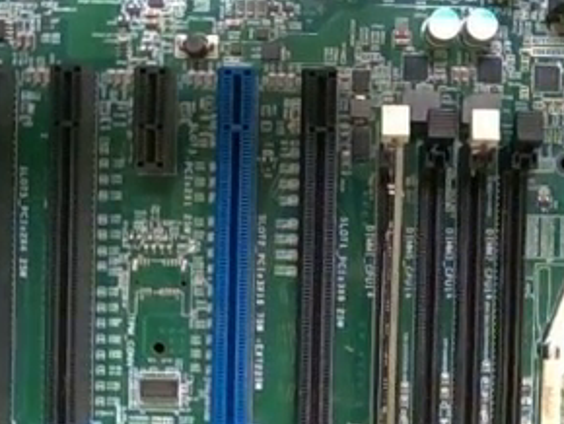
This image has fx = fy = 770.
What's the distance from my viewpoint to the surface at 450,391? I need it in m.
0.191 meters
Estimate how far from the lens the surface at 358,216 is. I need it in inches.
7.7 inches
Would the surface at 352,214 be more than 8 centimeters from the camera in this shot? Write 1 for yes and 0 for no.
1
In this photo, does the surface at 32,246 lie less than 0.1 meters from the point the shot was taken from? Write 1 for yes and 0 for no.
0
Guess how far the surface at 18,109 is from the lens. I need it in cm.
20.0 centimeters
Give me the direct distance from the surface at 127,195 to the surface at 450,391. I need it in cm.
9.6 centimeters
